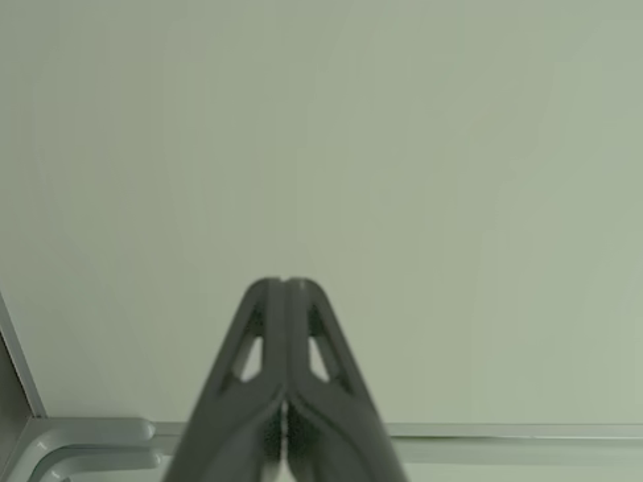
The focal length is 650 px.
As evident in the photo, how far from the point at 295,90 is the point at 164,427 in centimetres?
52.0

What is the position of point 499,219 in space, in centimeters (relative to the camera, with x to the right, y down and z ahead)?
(20.4, -2.3, 76.4)

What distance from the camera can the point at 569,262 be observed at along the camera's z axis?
78.4cm

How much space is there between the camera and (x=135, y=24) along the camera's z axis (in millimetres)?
675

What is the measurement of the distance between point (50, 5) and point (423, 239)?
0.482 metres

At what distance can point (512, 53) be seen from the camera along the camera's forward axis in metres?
0.684

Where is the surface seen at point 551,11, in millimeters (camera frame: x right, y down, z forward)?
(222, -221, 663)

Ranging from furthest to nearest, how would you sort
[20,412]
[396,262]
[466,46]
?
1. [20,412]
2. [396,262]
3. [466,46]

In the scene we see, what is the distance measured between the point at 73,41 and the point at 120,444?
57.4 centimetres

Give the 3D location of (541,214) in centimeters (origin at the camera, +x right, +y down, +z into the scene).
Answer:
(25.0, -2.9, 75.9)

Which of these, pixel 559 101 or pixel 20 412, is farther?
pixel 20 412

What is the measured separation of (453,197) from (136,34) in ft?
1.275

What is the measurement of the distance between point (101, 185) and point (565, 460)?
0.713 meters

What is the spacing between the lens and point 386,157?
0.740 meters

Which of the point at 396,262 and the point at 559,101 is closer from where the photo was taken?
the point at 559,101

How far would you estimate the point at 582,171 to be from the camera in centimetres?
73.3

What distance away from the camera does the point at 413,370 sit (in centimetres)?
86.6

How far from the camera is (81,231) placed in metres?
0.776

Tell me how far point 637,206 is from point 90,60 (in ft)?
2.035

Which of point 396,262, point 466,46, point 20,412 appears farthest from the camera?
point 20,412

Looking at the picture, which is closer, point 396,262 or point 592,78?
point 592,78

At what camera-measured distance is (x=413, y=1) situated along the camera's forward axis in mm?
668

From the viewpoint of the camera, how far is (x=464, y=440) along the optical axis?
89.6cm
